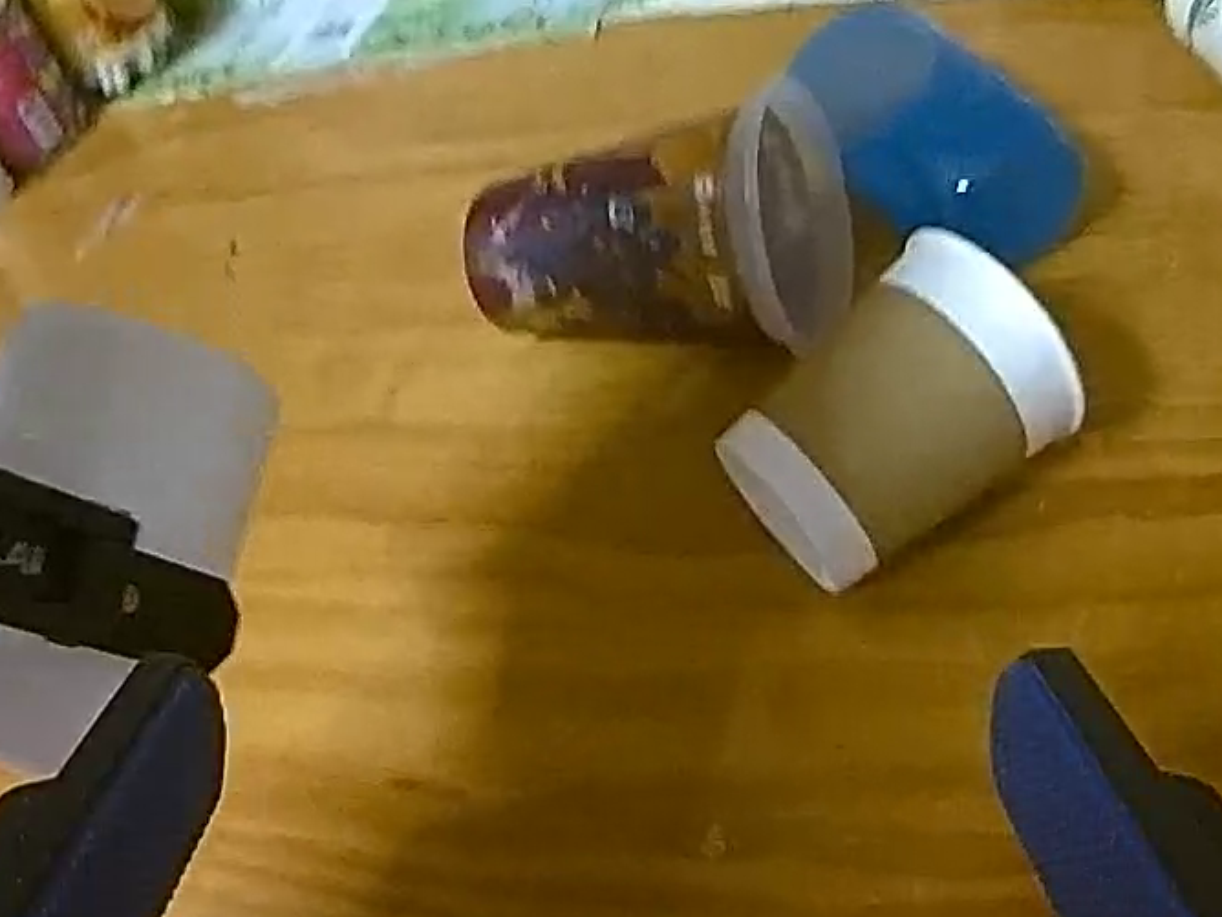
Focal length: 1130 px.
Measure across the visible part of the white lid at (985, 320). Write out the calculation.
Real size ≈ 6.8 cm
Edge pixels: (911, 234), (1078, 427)
Size in pixels = √((1078 - 911)² + (427 - 234)²) = 255 px
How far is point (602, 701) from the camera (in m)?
0.30
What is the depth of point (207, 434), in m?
0.21
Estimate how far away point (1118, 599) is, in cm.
27.8
